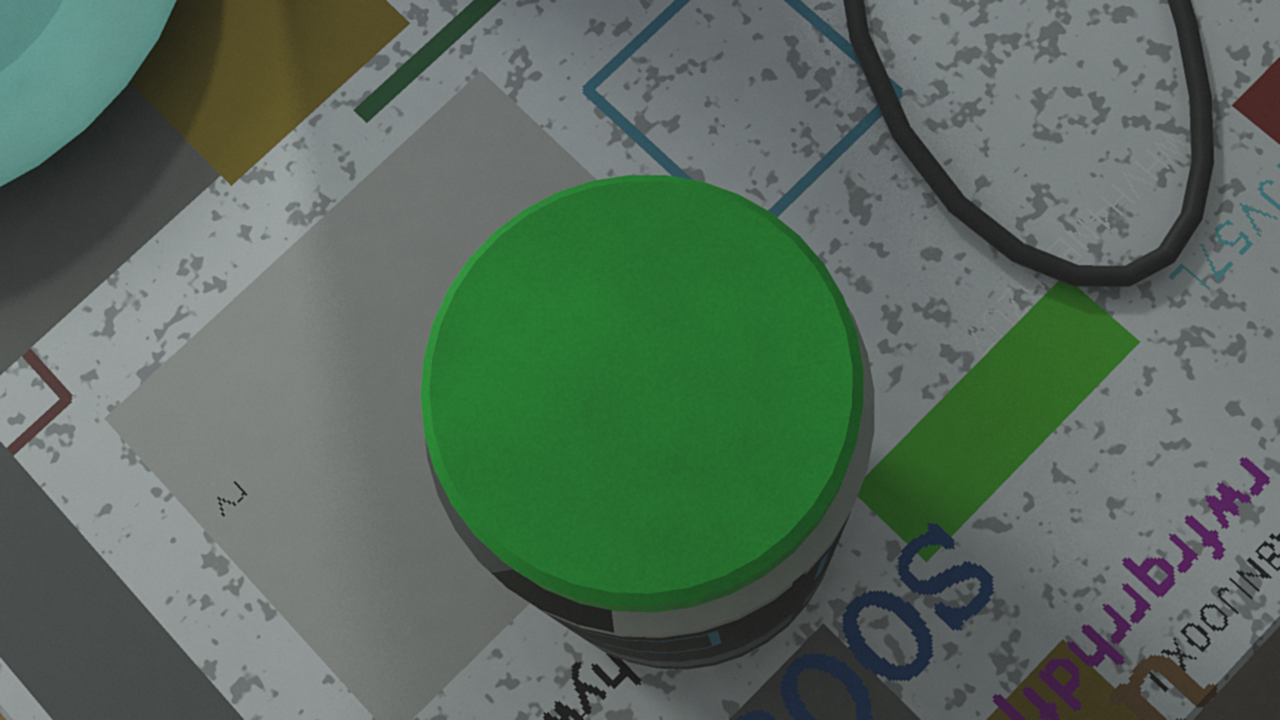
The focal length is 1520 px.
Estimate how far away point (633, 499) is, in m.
0.26
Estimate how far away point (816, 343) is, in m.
0.26
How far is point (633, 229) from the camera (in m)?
0.27
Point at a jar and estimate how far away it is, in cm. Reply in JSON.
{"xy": [650, 416], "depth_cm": 25.8}
